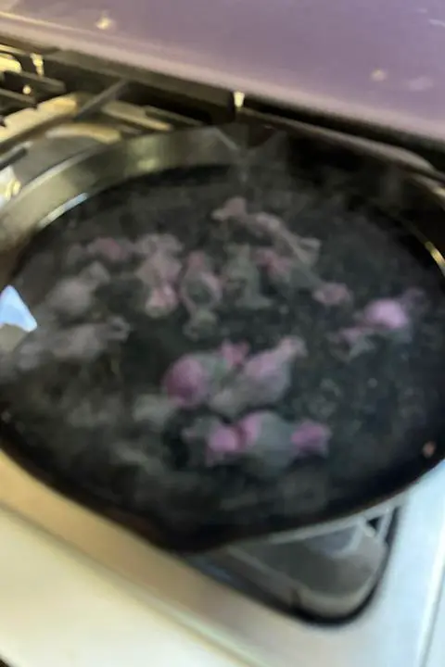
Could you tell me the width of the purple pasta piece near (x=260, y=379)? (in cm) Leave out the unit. 2.8
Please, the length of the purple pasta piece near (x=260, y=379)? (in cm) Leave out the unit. 6.3
